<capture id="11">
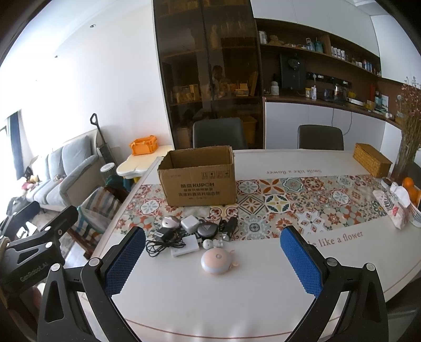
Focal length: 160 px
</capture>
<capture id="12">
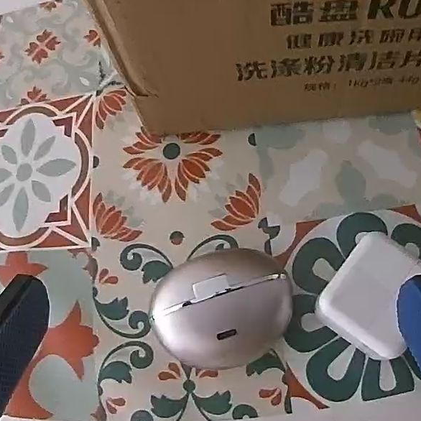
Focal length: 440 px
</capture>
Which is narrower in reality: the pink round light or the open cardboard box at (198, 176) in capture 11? pink round light
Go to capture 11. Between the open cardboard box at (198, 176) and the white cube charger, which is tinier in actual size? white cube charger
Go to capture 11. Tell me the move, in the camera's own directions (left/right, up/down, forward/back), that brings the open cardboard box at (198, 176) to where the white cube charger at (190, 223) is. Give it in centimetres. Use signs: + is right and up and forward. -2.2, -13.4, -3.2
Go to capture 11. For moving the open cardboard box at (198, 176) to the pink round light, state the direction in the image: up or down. down
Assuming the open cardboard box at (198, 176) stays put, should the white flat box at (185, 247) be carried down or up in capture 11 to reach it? up
